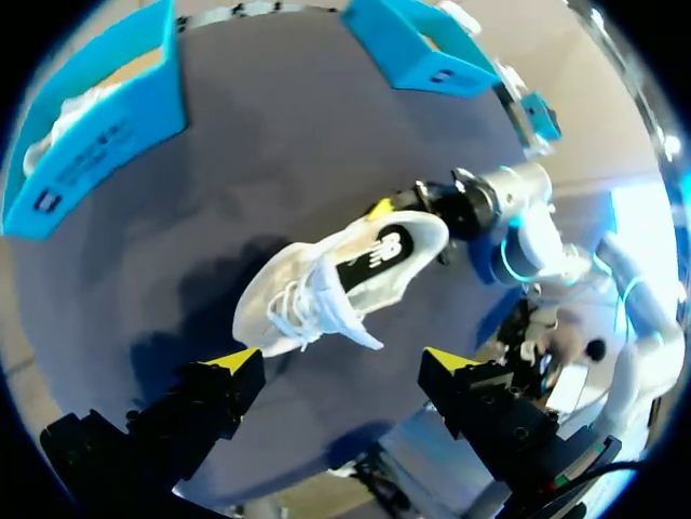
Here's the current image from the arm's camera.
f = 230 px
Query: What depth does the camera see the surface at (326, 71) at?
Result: Approximately 318 mm.
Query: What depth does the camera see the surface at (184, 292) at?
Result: Approximately 247 mm.
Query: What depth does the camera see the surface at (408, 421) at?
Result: Approximately 651 mm.
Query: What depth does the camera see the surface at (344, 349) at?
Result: Approximately 333 mm.
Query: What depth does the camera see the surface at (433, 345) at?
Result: Approximately 403 mm.
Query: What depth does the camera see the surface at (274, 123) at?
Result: Approximately 289 mm.
